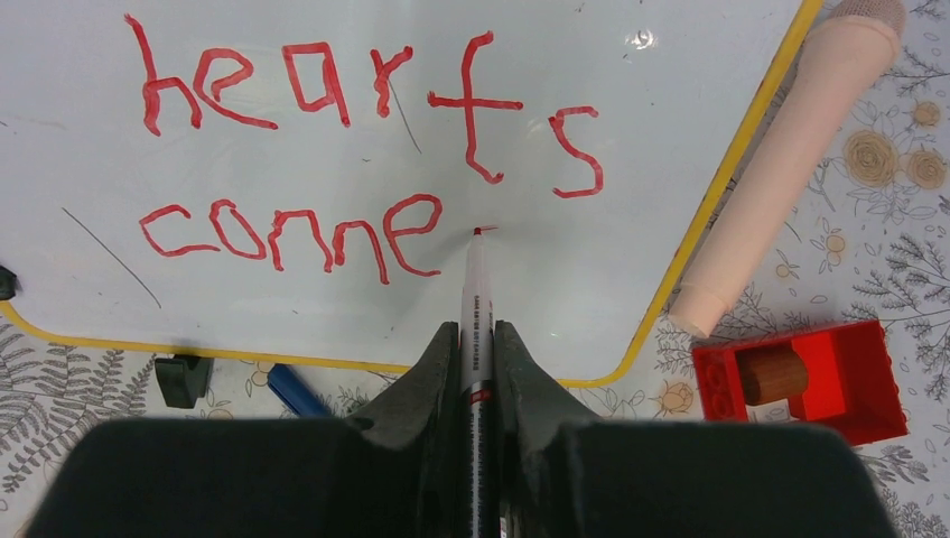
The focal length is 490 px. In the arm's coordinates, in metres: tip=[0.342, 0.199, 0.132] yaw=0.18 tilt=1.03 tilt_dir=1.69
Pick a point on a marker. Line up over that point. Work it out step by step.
Marker: at (480, 488)
Spot straight below the gripper: (477, 334)
Offset right in the picture: about -0.004 m
Offset up in the picture: about -0.030 m
Picture right, in the arm's axes = (cos(yaw), sin(yaw)) = (cos(0.18), sin(0.18)) = (0.984, 0.179)
Picture up, in the arm's axes = (-sin(yaw), cos(yaw)) = (-0.179, 0.984)
Move = offset right * picture right + offset up * picture up = -0.004 * (0.984, 0.179) + (-0.030) * (-0.179, 0.984) = (0.001, -0.030) m
Target = tip + move = (0.342, 0.199) + (0.001, -0.030) = (0.343, 0.169) m
Length of the move = sqrt(0.001^2 + (-0.030)^2) = 0.030 m
Already lined up (within 0.02 m)? 0.030 >= 0.02, so no
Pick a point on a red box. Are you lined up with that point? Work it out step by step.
Red box: at (849, 400)
Spot straight below the gripper: (477, 334)
Offset right in the picture: about 0.226 m
Offset up in the picture: about -0.037 m
Picture right, in the arm's axes = (cos(yaw), sin(yaw)) = (cos(0.18), sin(0.18)) = (0.984, 0.179)
Picture up, in the arm's axes = (-sin(yaw), cos(yaw)) = (-0.179, 0.984)
Move = offset right * picture right + offset up * picture up = 0.226 * (0.984, 0.179) + (-0.037) * (-0.179, 0.984) = (0.229, 0.004) m
Target = tip + move = (0.342, 0.199) + (0.229, 0.004) = (0.571, 0.203) m
Length of the move = sqrt(0.229^2 + 0.004^2) = 0.229 m
Lined up (within 0.02 m)? 0.229 >= 0.02, so no
